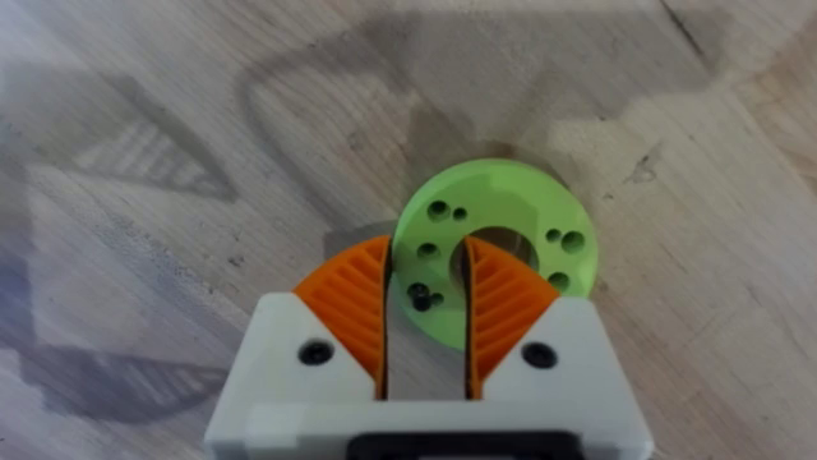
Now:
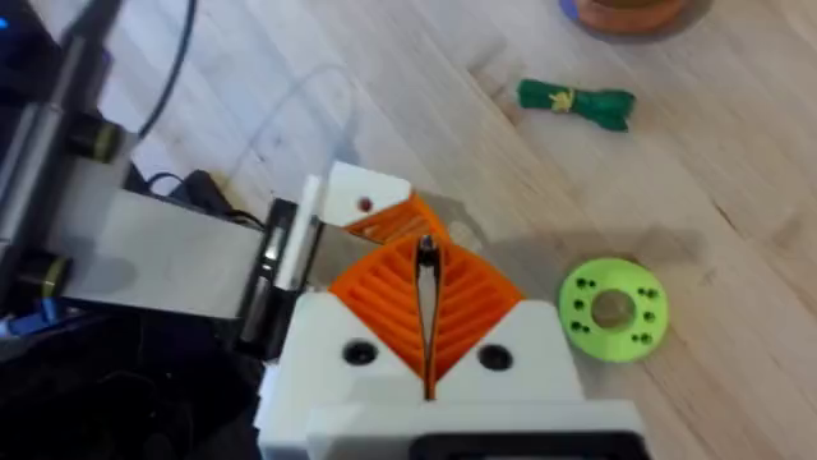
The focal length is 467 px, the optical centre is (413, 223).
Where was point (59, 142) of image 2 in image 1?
out of view
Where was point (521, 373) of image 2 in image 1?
on the gripper
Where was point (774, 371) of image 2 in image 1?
[748, 303]
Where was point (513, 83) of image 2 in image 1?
out of view
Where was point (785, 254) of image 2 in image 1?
[789, 95]
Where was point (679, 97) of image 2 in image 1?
out of view
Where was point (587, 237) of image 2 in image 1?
[412, 119]
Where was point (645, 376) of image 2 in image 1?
hidden
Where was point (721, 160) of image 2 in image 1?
out of view
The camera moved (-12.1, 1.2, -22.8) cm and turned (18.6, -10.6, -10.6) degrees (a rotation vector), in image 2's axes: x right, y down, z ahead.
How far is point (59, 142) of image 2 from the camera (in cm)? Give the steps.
In image 1: out of view, so can't triangulate
Estimated depth ≈ 20.3 cm
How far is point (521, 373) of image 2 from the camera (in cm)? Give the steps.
In image 1: it moves with the camera, so can't triangulate
Estimated depth ≈ 11.1 cm
